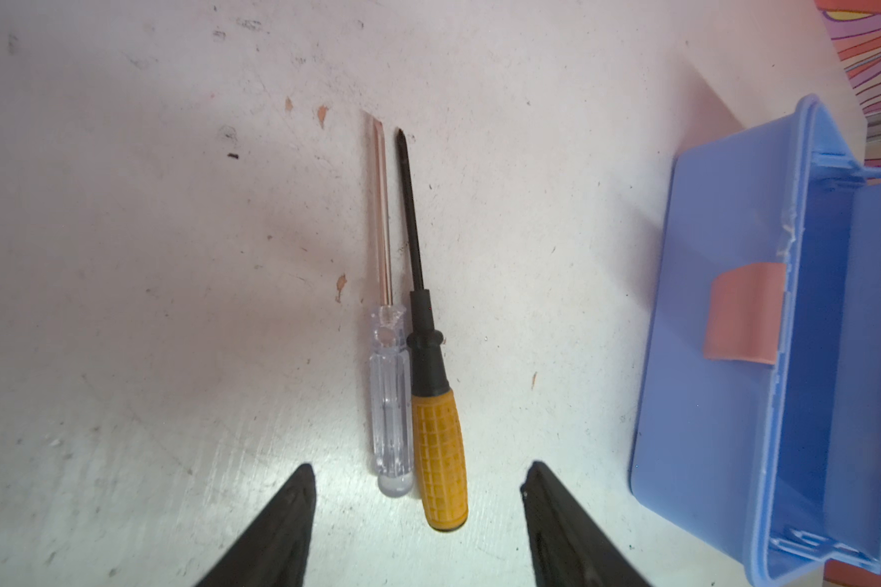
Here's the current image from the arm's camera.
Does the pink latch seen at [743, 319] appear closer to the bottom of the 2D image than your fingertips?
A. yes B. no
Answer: B.
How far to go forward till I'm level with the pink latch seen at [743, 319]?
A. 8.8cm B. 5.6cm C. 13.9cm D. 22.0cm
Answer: A.
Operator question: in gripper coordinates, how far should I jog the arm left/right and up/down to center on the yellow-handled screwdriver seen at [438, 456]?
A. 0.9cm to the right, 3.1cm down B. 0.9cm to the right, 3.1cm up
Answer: A.
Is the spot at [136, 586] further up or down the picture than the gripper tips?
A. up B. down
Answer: B.
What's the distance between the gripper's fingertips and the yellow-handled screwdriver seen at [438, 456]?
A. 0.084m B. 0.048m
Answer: B.
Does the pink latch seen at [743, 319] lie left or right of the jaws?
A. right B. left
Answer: A.
